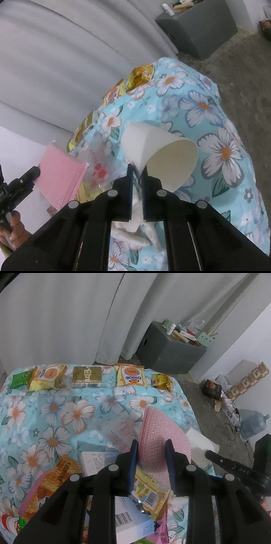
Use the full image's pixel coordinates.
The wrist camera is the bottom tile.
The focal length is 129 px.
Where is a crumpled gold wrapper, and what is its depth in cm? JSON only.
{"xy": [162, 382], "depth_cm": 34.5}
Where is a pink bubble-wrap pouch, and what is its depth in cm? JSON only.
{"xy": [160, 431], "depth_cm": 12.9}
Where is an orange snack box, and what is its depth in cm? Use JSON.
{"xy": [52, 481], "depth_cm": 11.6}
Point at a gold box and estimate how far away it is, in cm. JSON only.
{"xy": [87, 377], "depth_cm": 25.0}
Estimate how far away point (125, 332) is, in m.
0.786
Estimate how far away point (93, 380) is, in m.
0.254
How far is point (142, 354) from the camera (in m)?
1.112
